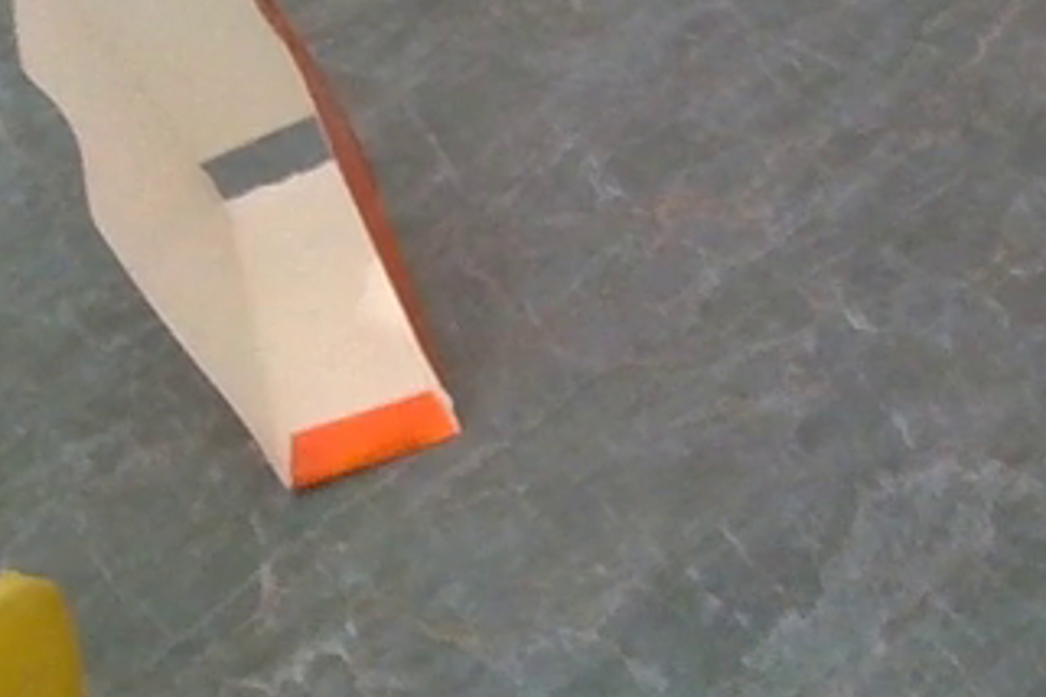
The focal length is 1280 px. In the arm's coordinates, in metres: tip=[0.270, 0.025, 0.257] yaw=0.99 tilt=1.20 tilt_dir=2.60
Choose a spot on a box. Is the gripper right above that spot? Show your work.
Box: at (242, 193)
Spot straight below the gripper: below the picture
Gap right in the picture ~ -0.174 m
Gap up in the picture ~ 0.241 m
Picture right, in the arm's axes = (cos(yaw), sin(yaw)) = (cos(0.99), sin(0.99)) = (0.549, 0.836)
Picture up, in the arm's axes = (-sin(yaw), cos(yaw)) = (-0.836, 0.549)
Move = gap right * picture right + gap up * picture up = -0.174 * (0.549, 0.836) + 0.241 * (-0.836, 0.549) = (-0.297, -0.013) m
New position = tip + move = (0.270, 0.025) + (-0.297, -0.013) = (-0.027, 0.012) m
Length of the move = sqrt((-0.297)**2 + (-0.013)**2) = 0.297 m
Lined up (within 0.02 m)? 0.297 >= 0.02, so no
